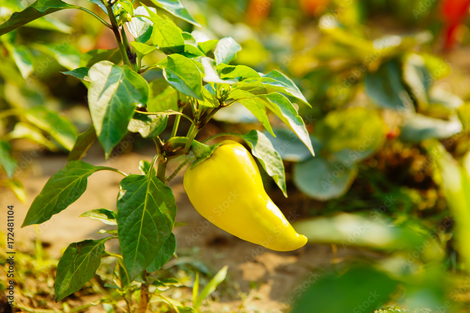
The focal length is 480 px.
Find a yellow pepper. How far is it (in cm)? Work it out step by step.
Pixel: (239, 198)
Opposite edges: (201, 162), (291, 250)
Span in pixels = sqrt((291 - 201)**2 + (250 - 162)**2) = 126 px
Real span ~ 10.0 cm
Depth = focal length * real span / span in pixels = 480 * 10.0 / 126 = 38.1 cm
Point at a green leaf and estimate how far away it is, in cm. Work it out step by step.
Pixel: (143, 220)
Opposite edges: (133, 279), (151, 168)
Span in pixels = sqrt((151 - 133)**2 + (279 - 168)**2) = 112 px
Real span ~ 8.5 cm
Depth = focal length * real span / span in pixels = 480 * 8.5 / 112 = 36.4 cm
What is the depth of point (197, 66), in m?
0.35
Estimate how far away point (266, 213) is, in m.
0.38
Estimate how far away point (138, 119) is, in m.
0.37
